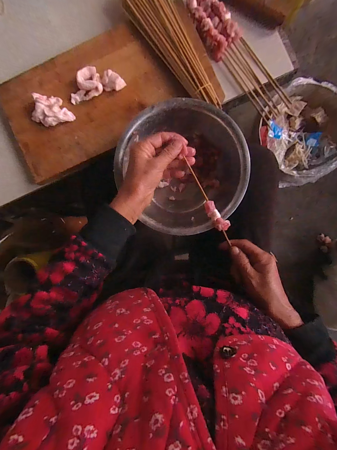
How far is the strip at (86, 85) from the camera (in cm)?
37.4
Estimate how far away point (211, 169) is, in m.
0.333
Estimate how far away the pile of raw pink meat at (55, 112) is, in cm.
37.3
